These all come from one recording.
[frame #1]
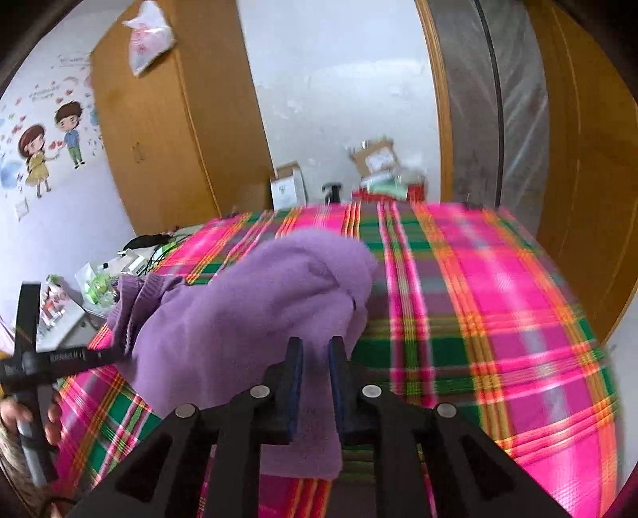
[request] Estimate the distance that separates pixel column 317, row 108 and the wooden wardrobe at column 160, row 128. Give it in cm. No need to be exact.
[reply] 78 cm
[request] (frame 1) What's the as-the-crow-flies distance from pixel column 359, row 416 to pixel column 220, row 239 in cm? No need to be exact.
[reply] 51 cm
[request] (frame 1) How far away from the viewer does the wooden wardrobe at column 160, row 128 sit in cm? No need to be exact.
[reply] 75 cm
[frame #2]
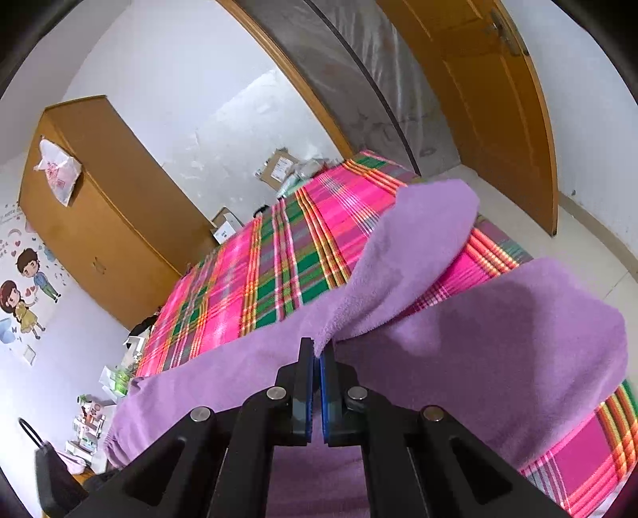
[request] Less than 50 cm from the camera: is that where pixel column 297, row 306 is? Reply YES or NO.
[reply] YES
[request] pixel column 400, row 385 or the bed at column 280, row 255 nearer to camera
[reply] Pixel column 400, row 385
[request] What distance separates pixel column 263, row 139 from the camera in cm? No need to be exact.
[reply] 121 cm
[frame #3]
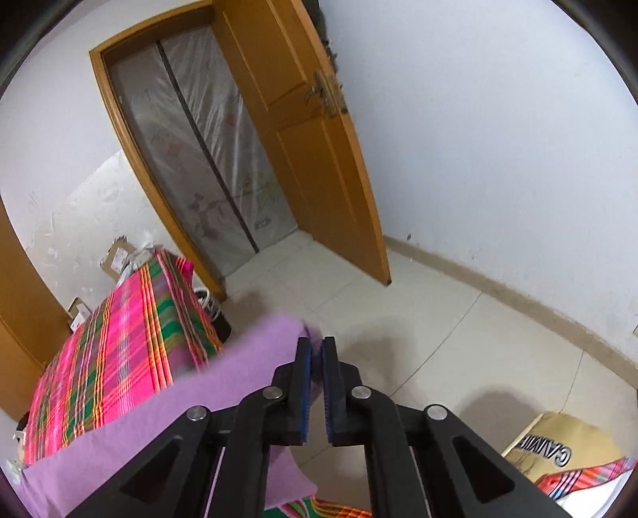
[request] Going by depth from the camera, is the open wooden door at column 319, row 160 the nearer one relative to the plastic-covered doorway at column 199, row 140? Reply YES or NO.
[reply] YES
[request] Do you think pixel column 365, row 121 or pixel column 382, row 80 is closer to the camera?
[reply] Pixel column 382, row 80
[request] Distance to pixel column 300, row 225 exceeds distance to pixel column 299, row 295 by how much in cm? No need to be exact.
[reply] 55 cm
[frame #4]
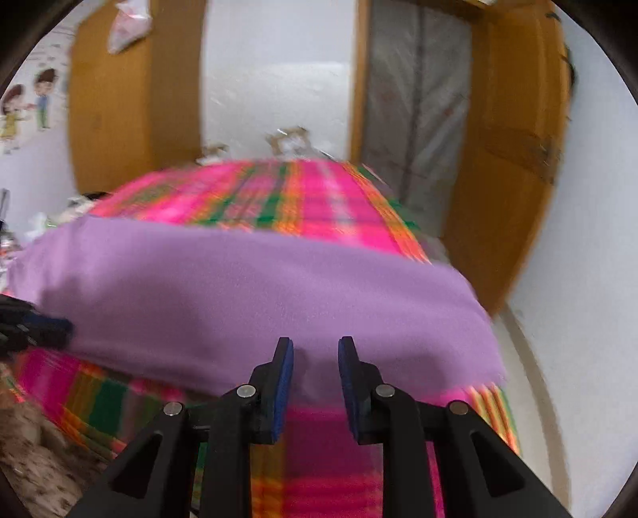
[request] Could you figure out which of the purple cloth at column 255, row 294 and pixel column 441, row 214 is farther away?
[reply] Pixel column 441, row 214
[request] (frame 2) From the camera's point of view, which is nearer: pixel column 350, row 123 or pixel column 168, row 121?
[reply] Pixel column 168, row 121
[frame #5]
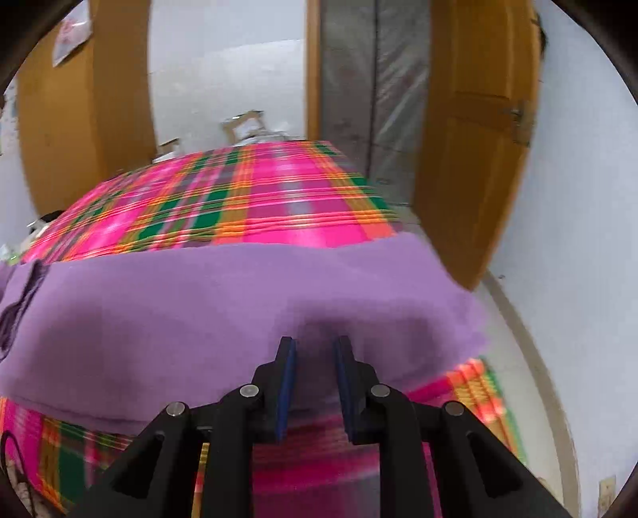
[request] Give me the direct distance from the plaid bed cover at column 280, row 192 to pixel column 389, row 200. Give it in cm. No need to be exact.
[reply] 176 cm
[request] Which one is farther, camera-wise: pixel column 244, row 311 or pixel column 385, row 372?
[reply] Pixel column 244, row 311
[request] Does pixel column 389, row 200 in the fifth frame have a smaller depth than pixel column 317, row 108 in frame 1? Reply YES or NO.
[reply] NO
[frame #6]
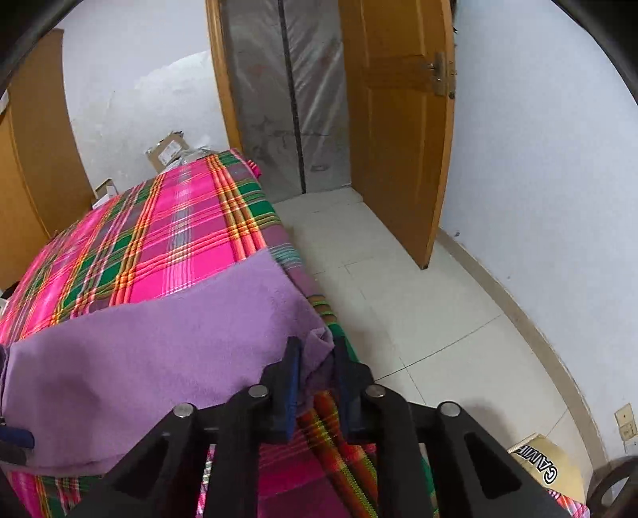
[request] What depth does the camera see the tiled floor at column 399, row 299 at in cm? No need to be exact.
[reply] 106 cm
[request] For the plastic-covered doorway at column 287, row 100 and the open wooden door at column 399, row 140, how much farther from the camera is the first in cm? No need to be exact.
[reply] 31 cm
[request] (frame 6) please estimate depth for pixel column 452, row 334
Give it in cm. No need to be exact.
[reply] 89 cm
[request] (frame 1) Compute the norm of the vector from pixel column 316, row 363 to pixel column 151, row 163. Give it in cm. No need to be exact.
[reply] 124 cm
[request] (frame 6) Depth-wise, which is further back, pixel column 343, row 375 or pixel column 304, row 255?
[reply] Pixel column 304, row 255
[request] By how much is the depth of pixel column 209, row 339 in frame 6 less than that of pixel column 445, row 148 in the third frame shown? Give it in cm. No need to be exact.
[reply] 58 cm
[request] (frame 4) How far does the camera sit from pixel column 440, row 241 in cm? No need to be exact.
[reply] 183 cm
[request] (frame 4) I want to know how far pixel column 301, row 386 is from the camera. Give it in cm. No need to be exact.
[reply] 13 cm
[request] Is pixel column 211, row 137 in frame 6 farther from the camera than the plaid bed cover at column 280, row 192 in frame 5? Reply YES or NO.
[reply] YES
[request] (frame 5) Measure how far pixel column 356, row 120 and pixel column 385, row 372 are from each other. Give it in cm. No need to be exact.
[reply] 175 cm
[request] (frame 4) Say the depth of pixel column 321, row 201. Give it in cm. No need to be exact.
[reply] 38 cm
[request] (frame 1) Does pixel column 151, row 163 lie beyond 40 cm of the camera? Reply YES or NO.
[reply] YES
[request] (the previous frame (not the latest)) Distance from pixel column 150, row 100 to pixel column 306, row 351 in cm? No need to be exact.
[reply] 170 cm
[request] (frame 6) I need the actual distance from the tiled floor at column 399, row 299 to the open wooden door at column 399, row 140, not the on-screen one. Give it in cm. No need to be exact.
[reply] 78 cm
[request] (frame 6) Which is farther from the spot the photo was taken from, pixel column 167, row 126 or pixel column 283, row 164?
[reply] Pixel column 283, row 164
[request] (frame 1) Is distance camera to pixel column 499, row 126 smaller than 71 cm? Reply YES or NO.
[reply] NO
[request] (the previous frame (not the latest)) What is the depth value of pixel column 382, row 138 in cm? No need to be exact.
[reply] 152 cm
